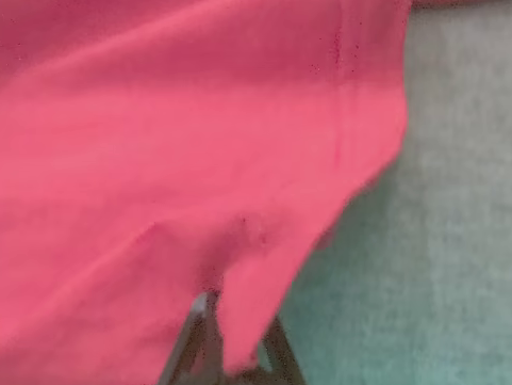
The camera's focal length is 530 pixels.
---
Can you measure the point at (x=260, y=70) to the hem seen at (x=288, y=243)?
0.062 meters
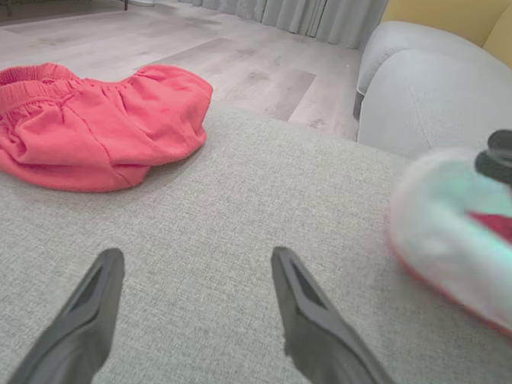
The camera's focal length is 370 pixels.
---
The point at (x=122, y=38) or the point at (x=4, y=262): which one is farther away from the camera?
the point at (x=122, y=38)
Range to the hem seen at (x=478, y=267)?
0.177 meters
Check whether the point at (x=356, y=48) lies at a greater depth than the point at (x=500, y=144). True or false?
true
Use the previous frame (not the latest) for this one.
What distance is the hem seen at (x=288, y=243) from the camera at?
0.098 meters
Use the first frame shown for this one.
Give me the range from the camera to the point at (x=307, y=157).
0.126 meters
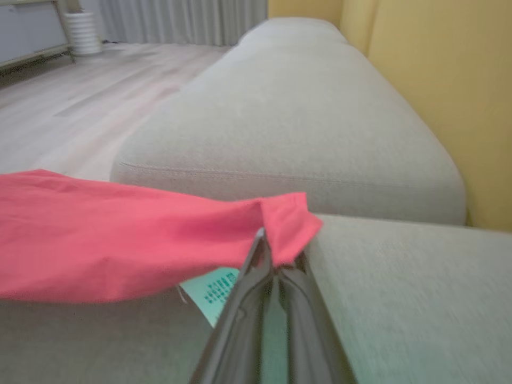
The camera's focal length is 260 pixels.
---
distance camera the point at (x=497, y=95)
0.364 meters
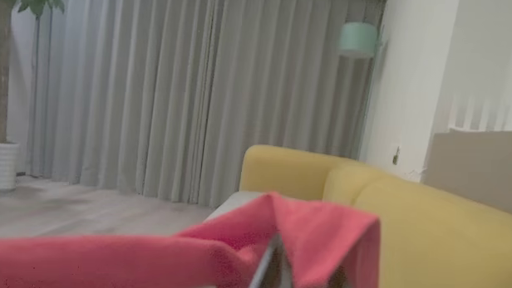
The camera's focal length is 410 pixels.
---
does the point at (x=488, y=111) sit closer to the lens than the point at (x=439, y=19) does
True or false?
true
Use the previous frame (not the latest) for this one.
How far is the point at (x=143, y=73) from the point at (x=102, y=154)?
1.323 meters
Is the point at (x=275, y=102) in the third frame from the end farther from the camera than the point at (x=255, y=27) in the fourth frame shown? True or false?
false
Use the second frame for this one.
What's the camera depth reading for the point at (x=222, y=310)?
0.183 meters
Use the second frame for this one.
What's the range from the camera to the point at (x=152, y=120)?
0.270 meters
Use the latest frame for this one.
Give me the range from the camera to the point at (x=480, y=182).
1.219 meters
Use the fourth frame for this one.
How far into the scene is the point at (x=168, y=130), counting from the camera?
3.860 meters
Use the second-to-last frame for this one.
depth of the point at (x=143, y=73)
2.158 meters
